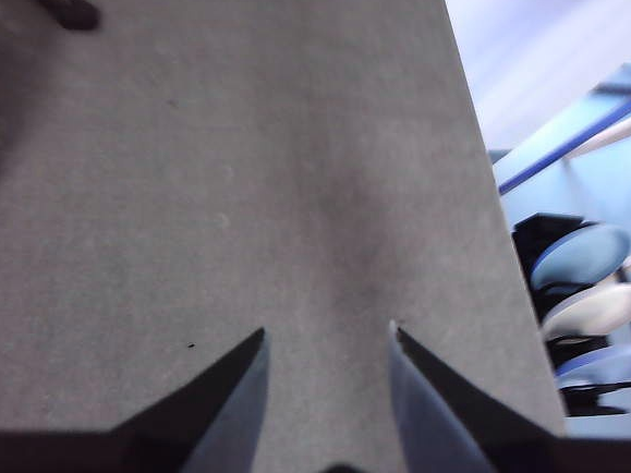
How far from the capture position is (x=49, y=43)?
0.496 m

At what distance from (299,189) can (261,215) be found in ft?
0.174

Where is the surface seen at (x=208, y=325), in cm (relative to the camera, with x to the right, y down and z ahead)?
(-9.7, 8.1, 45.0)

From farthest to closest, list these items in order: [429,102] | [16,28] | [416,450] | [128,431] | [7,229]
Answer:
[429,102]
[16,28]
[7,229]
[416,450]
[128,431]

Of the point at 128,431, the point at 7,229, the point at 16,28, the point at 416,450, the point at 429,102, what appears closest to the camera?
the point at 128,431

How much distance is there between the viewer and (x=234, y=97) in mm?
539

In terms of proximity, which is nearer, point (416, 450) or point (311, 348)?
point (416, 450)

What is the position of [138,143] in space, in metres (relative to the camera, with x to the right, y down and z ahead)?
(-0.172, -0.091, 0.490)

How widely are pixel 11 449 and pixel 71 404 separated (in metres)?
0.394

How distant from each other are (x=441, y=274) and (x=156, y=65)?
378 mm

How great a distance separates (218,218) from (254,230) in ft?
0.121

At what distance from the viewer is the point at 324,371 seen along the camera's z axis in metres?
0.467

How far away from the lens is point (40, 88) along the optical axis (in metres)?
0.479

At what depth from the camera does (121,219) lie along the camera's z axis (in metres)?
0.460

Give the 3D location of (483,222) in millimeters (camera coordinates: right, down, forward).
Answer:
(203, -17, 587)

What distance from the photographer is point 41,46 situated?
49.3cm

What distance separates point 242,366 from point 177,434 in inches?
1.08

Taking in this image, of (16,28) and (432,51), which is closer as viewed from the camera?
(16,28)

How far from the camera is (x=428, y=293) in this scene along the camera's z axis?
0.530m

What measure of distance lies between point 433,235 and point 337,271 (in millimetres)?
129

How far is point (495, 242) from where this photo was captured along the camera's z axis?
582mm

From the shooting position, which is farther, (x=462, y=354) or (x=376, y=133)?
(x=376, y=133)

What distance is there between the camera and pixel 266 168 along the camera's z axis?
1.713ft
